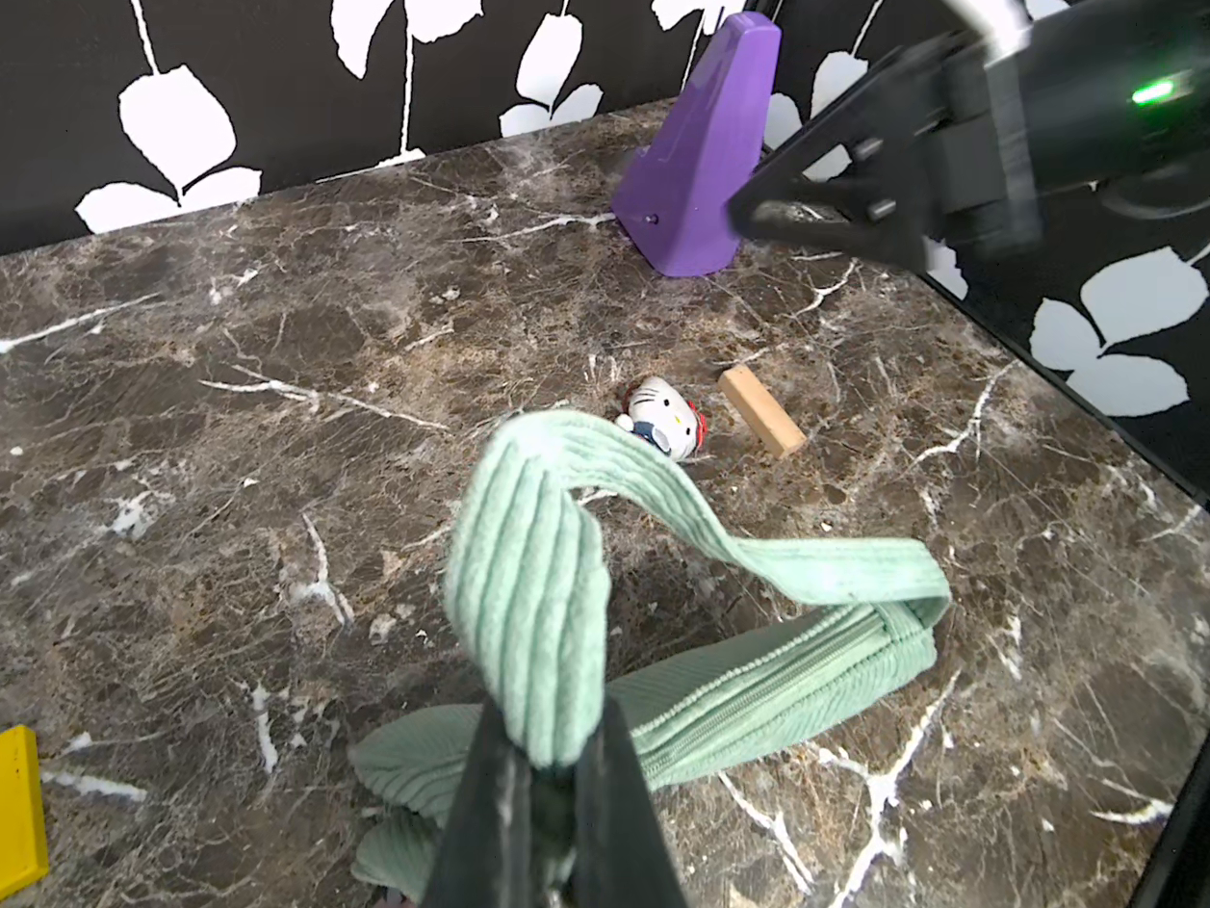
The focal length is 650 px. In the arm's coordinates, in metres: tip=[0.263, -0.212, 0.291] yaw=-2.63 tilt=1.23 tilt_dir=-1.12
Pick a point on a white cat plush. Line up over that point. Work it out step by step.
White cat plush: pixel (664, 418)
Where the gripper would land: (556, 725)
Error right in the image ≈ 0.118 m
Error up in the image ≈ 0.249 m
Image right, in the arm's axes = (cos(yaw), sin(yaw)) = (cos(-2.63), sin(-2.63)) = (-0.872, -0.490)
Image up, in the arm's axes = (-sin(yaw), cos(yaw)) = (0.490, -0.872)
Move = error right * image right + error up * image up = 0.118 * (-0.872, -0.490) + 0.249 * (0.490, -0.872) = (0.019, -0.275) m
Target = tip + move = (0.263, -0.212) + (0.019, -0.275) = (0.282, -0.487) m
Length of the move = sqrt(0.019^2 + (-0.275)^2) = 0.276 m
Already lined up (within 0.02 m)? 0.276 >= 0.02, so no
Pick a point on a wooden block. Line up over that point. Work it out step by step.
Wooden block: pixel (741, 386)
Where the gripper would land: (556, 725)
Error right in the image ≈ 0.197 m
Error up in the image ≈ 0.309 m
Image right, in the arm's axes = (cos(yaw), sin(yaw)) = (cos(-2.63), sin(-2.63)) = (-0.872, -0.490)
Image up, in the arm's axes = (-sin(yaw), cos(yaw)) = (0.490, -0.872)
Move = error right * image right + error up * image up = 0.197 * (-0.872, -0.490) + 0.309 * (0.490, -0.872) = (-0.020, -0.366) m
Target = tip + move = (0.263, -0.212) + (-0.020, -0.366) = (0.243, -0.578) m
Length of the move = sqrt((-0.020)^2 + (-0.366)^2) = 0.367 m
Already lined up (within 0.02 m)? 0.367 >= 0.02, so no
